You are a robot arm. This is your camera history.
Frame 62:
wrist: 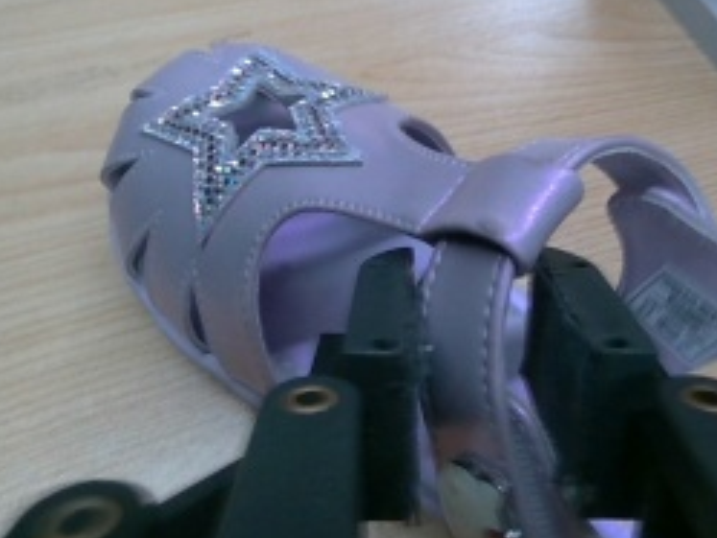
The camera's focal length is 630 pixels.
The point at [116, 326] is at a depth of 6.3 in.
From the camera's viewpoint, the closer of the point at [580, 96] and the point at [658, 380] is the point at [658, 380].
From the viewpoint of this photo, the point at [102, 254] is 6.6 in away.
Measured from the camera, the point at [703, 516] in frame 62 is 2.1 in away.
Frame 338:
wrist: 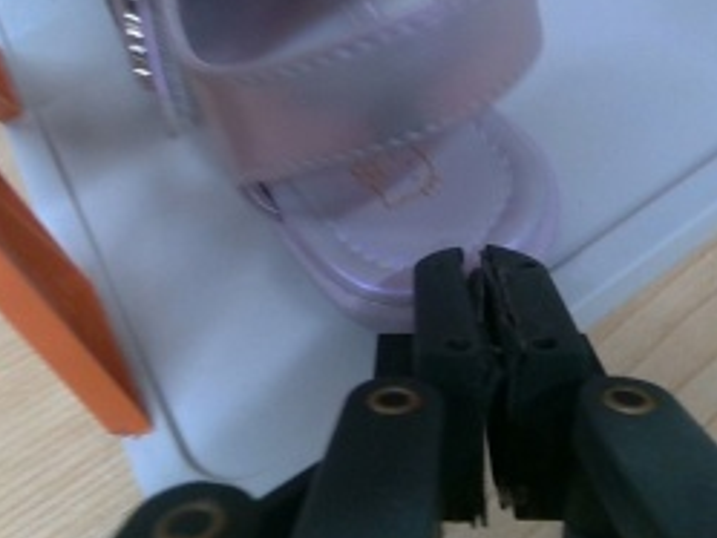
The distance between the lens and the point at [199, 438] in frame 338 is 4.8 in.
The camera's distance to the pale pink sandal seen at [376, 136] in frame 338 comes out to 3.8 in.
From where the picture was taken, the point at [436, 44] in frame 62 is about 8.0 in away.
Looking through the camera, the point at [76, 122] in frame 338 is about 7.0 in away.
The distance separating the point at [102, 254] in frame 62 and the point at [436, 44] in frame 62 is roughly 4.8 in.
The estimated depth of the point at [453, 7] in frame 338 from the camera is 3.4 in.
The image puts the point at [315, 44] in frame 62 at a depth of 8.1 in.
